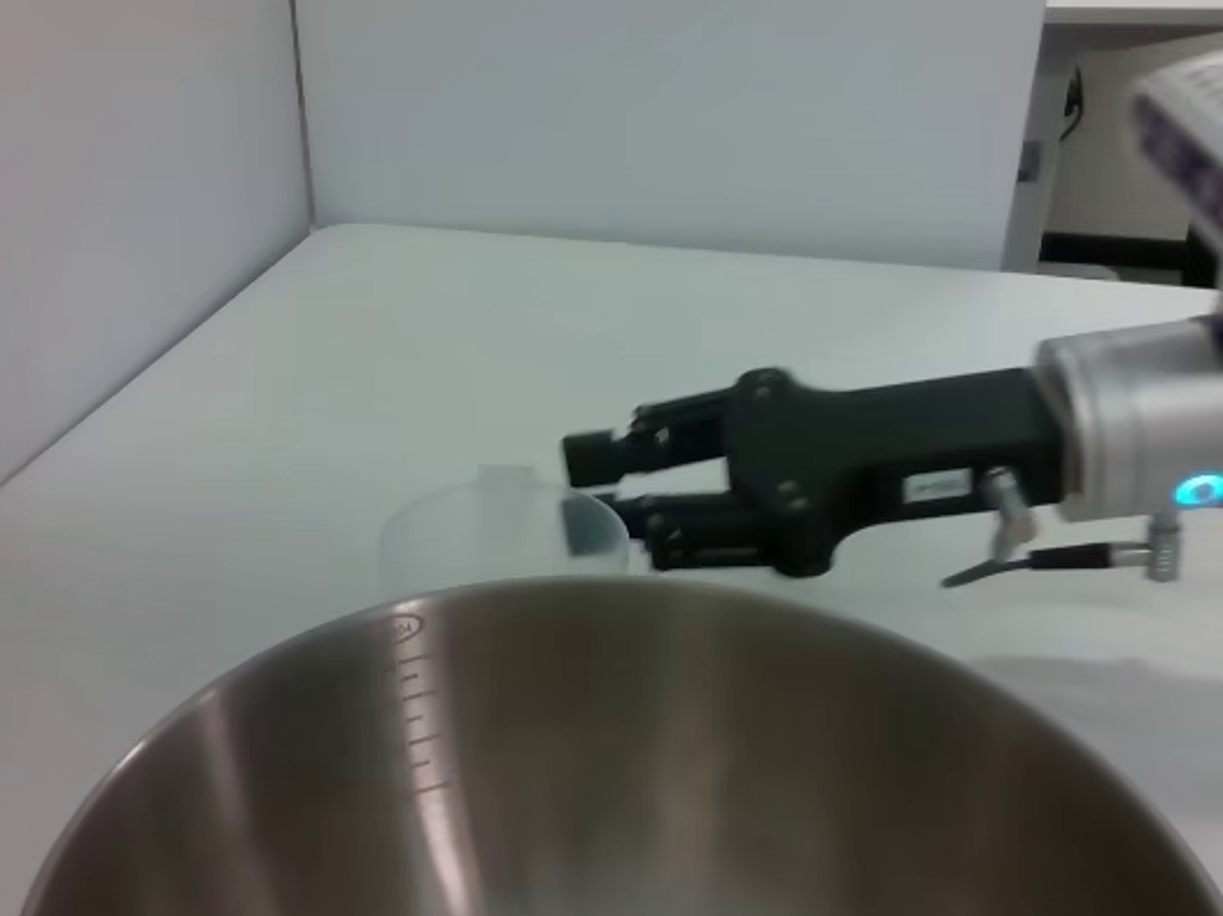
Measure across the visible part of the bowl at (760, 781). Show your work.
Real size ~ 21.8 cm
Edges: (73, 820), (1161, 820)
Size in pixels = 1161 - 73 = 1088 px
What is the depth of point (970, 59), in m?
0.707
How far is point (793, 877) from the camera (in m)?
0.356
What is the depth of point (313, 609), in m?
0.507
